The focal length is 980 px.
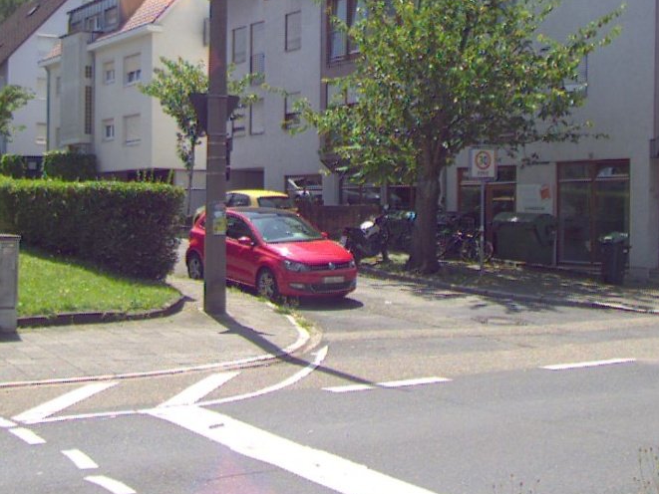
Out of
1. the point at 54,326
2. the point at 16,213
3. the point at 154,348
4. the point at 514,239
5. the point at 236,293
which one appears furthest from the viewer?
the point at 514,239

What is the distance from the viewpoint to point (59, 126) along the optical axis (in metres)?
50.5

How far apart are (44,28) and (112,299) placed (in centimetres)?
5235

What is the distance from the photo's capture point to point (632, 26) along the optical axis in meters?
24.2

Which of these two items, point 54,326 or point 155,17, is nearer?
point 54,326

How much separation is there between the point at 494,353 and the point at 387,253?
40.0 ft

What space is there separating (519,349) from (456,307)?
4.29m

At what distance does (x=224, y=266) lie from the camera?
57.6ft

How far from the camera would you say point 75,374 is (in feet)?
30.6

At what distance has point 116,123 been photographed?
1844 inches

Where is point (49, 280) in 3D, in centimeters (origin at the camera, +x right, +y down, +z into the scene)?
(-409, 47, 1396)

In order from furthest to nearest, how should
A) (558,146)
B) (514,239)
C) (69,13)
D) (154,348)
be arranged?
(69,13)
(558,146)
(514,239)
(154,348)

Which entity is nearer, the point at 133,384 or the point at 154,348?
the point at 133,384

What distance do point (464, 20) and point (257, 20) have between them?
1588 cm

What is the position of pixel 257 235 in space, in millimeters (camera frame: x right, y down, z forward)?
(-1277, -194, 16921)

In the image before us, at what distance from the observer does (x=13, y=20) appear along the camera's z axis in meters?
66.3

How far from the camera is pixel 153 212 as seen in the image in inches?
641

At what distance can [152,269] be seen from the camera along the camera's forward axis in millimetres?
16171

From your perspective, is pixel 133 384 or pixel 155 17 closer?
pixel 133 384

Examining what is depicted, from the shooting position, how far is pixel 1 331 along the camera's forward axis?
11.4m

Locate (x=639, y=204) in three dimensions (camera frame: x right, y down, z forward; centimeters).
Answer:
(729, -98, 2427)

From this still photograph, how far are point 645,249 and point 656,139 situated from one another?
2.56 metres

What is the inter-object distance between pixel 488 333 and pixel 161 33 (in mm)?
33942
